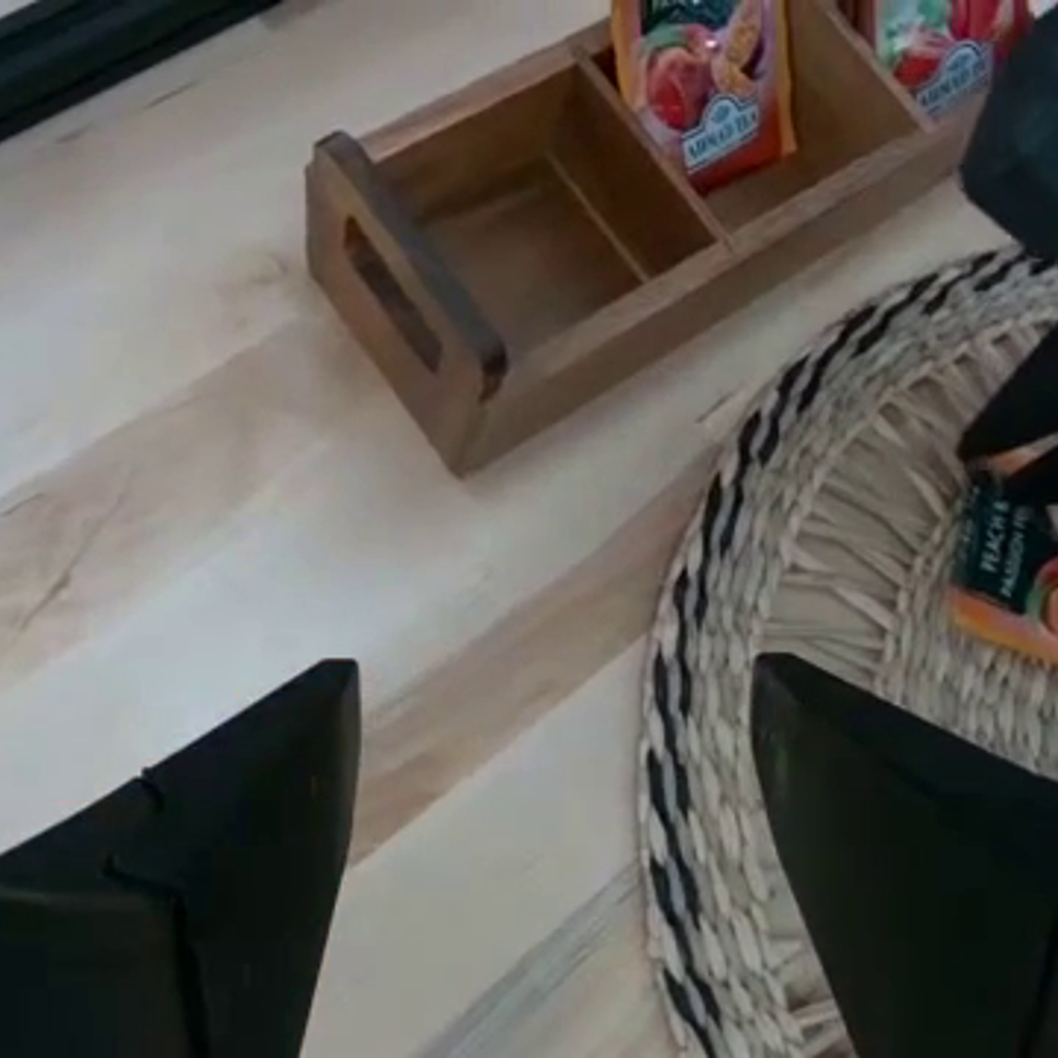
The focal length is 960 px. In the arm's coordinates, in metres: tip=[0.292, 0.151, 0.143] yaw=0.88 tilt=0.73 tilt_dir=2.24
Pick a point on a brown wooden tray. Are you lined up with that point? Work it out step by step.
Brown wooden tray: at (501, 251)
Going straight down, the gripper lands at: (416, 808)
Gap right in the image ~ 0.019 m
Gap up in the image ~ 0.156 m
Image right, in the arm's axes = (cos(yaw), sin(yaw)) = (cos(0.88), sin(0.88)) = (0.637, 0.771)
Image up, in the arm's axes = (-sin(yaw), cos(yaw)) = (-0.771, 0.637)
Move = gap right * image right + gap up * image up = 0.019 * (0.637, 0.771) + 0.156 * (-0.771, 0.637) = (-0.108, 0.114) m
Target = tip + move = (0.292, 0.151) + (-0.108, 0.114) = (0.184, 0.265) m
Distance to move = sqrt((-0.108)**2 + 0.114**2) = 0.157 m
Lined up (within 0.02 m)? 0.157 >= 0.02, so no
